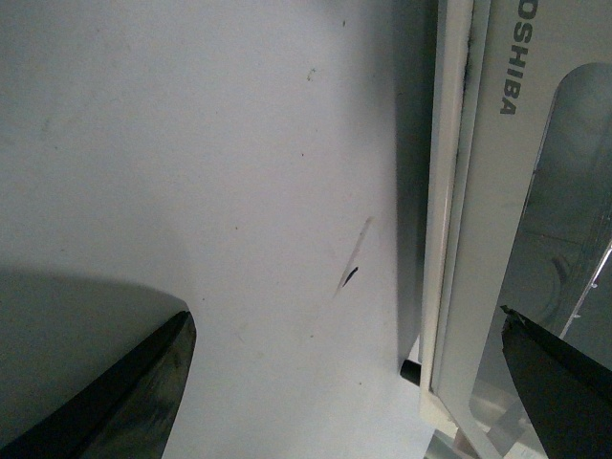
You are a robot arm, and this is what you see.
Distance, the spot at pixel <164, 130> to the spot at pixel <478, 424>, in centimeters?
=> Approx. 29.5 centimetres.
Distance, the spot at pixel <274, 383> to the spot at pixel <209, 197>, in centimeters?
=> Approx. 8.6 centimetres.
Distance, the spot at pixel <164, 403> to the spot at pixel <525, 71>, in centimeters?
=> Approx. 14.1 centimetres.
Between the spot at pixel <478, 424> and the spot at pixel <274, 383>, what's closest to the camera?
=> The spot at pixel <274, 383>.
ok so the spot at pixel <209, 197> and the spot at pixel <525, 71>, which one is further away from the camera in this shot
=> The spot at pixel <525, 71>.
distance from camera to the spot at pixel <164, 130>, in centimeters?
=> Approx. 7.9 centimetres.
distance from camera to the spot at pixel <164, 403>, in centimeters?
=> Approx. 8.4 centimetres.
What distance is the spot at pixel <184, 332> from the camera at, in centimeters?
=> Approx. 9.2 centimetres.
